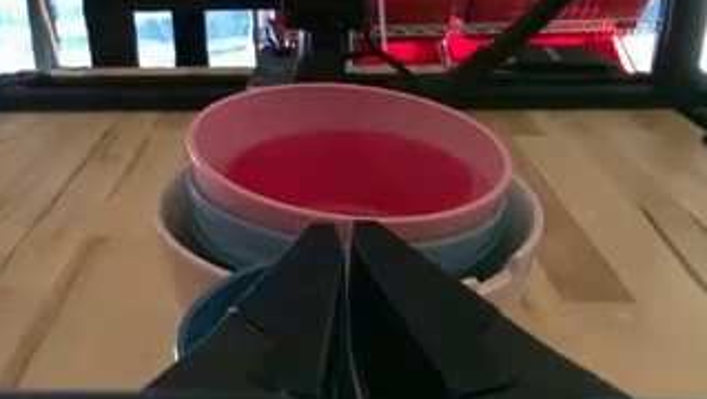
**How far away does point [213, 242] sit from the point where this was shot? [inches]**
About 11.8 inches

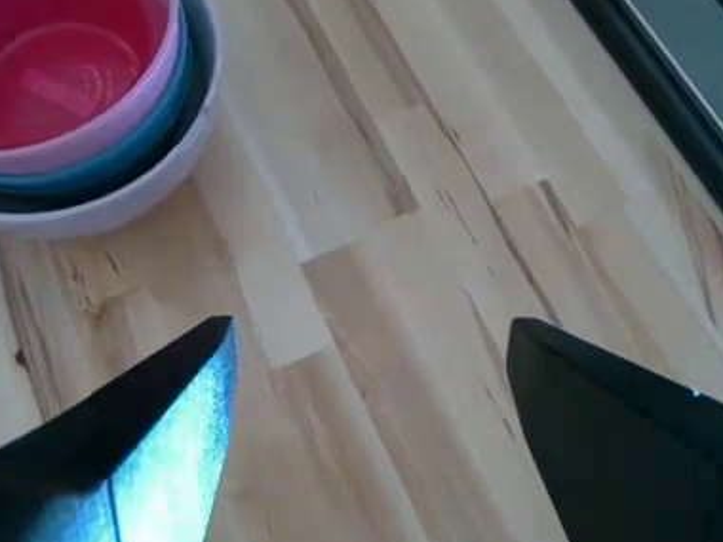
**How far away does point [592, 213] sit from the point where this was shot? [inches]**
About 16.6 inches

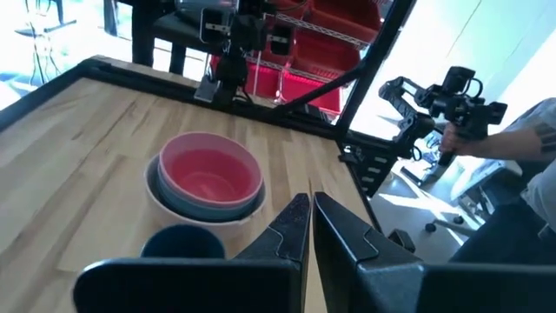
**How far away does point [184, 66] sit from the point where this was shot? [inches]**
About 42.6 inches

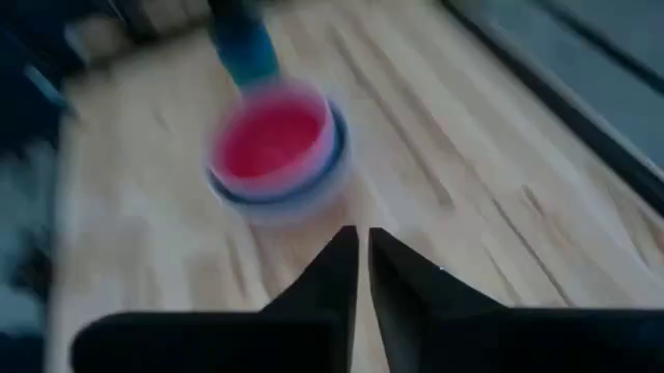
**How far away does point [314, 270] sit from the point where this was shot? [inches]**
About 2.9 inches

